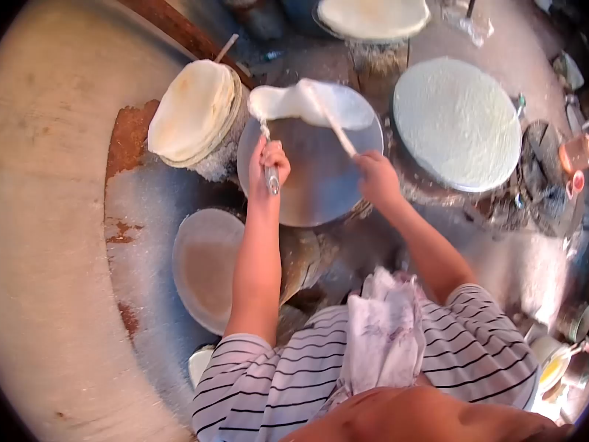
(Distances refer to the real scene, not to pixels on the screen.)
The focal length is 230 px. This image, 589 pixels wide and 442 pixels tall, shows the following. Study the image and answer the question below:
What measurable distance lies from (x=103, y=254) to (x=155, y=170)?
43.7cm

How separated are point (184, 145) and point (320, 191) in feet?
1.437

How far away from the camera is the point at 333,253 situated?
998 millimetres

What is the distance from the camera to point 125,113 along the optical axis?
637 millimetres

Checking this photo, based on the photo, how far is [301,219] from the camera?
53.9 cm

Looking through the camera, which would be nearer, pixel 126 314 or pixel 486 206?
pixel 126 314

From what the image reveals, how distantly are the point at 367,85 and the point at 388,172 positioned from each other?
635mm

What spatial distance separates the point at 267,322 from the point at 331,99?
494mm

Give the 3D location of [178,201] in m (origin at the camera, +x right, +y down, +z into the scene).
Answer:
(-0.564, -0.091, 0.996)

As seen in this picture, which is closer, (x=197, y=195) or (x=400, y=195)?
(x=400, y=195)

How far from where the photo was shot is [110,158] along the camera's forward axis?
64.5 centimetres

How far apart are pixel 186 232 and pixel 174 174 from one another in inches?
19.03

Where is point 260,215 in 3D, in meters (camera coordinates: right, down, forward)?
(-0.058, -0.009, 0.390)

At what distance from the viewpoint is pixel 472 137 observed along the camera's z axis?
0.392 metres

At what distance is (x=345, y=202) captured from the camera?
49.5cm

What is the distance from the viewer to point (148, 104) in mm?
709

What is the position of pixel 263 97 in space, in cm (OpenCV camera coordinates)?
(-8.4, -32.5, 53.2)

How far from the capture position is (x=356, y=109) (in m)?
0.468

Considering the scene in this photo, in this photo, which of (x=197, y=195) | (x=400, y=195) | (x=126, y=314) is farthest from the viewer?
(x=197, y=195)

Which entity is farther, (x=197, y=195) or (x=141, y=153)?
(x=197, y=195)

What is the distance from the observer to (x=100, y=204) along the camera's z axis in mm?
631

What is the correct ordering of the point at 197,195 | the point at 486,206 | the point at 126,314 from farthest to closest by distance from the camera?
the point at 197,195, the point at 486,206, the point at 126,314

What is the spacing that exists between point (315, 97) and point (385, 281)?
1.413 feet
